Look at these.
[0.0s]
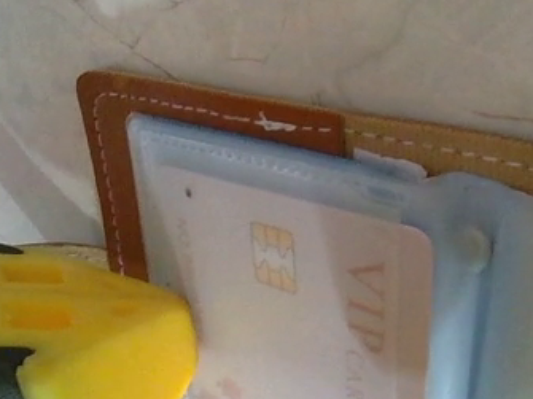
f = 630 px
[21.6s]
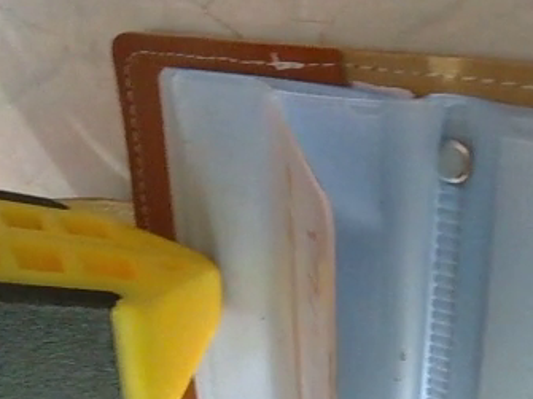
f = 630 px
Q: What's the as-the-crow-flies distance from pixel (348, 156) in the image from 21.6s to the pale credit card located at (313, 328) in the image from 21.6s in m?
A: 0.034 meters.
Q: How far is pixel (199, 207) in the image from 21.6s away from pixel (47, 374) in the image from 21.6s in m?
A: 0.051 meters.
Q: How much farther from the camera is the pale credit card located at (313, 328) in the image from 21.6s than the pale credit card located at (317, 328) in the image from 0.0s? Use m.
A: 0.021 meters.
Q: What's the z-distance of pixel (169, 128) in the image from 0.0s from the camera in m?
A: 0.110 meters.
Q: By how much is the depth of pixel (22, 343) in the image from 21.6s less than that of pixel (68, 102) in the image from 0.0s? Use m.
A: 0.036 meters.
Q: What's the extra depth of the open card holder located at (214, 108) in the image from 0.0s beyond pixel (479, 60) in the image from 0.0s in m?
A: 0.026 meters.
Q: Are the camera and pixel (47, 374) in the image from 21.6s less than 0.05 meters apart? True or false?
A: False.
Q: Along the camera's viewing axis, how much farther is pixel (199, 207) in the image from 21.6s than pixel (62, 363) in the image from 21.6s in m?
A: 0.038 meters.
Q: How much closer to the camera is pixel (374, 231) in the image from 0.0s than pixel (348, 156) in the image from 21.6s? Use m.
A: 0.025 meters.
